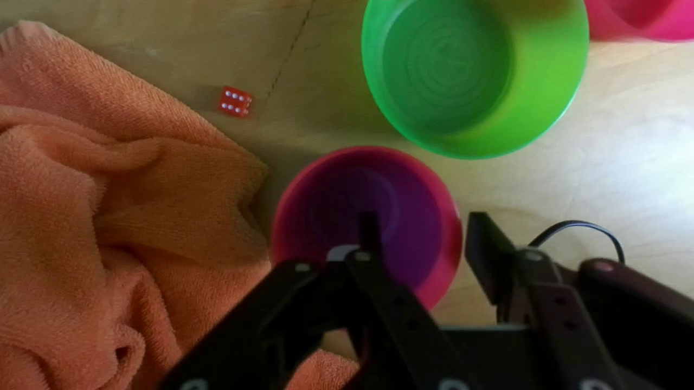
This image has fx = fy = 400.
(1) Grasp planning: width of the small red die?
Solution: 1.6 cm.
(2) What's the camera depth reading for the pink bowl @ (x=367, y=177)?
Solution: 19.0 cm.
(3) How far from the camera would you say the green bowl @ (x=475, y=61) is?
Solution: 25.0 cm.
